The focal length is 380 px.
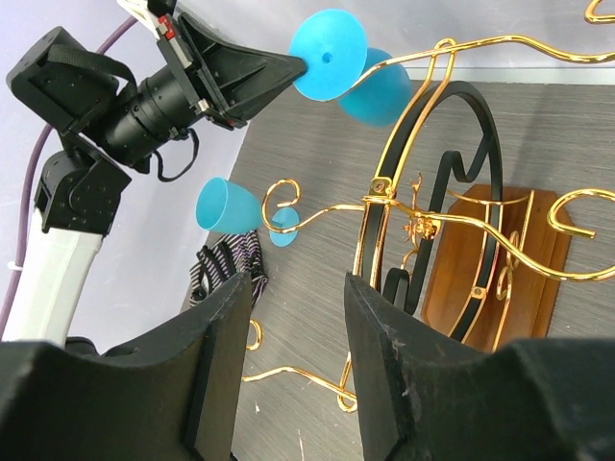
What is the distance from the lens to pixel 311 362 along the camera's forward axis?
1.966 ft

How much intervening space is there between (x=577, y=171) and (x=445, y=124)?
178 mm

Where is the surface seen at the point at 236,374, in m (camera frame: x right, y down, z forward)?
(-0.020, 0.043, 0.116)

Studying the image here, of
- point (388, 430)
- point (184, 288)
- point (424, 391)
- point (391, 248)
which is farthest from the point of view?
point (184, 288)

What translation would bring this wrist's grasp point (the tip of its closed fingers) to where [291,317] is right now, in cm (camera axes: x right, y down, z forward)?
(-1.6, 12.3, 49.7)

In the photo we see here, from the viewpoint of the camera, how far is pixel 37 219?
354 mm

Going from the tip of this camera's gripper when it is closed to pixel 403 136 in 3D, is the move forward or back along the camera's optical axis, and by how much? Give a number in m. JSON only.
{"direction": "forward", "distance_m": 0.098}

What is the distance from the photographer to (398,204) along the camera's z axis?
0.233 m

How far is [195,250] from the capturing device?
3.025ft

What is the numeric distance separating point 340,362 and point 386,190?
0.397m

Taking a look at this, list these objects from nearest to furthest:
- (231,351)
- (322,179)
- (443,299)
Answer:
1. (231,351)
2. (443,299)
3. (322,179)

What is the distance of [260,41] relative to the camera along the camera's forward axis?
729 millimetres

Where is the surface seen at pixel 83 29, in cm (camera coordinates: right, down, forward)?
(-37.3, -35.0, 63.5)

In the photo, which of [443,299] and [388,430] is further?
[443,299]

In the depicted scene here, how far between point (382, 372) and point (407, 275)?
211mm

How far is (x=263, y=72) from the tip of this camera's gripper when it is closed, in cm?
25.3

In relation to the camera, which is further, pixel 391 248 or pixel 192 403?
pixel 391 248

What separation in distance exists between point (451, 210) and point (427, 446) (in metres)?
0.463

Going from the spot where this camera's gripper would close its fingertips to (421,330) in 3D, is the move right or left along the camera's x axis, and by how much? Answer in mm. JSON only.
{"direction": "right", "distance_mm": 30}

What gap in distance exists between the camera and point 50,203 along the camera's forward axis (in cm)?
33.7

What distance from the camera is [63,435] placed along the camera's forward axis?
0.128 feet

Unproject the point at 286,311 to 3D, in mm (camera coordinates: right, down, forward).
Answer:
(-27, 133, 656)

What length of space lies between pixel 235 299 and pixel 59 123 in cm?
30.7

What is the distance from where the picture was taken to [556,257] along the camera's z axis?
1.327 ft

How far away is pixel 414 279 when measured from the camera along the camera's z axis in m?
0.289

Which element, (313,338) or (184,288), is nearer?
(313,338)

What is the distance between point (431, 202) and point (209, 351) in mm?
262
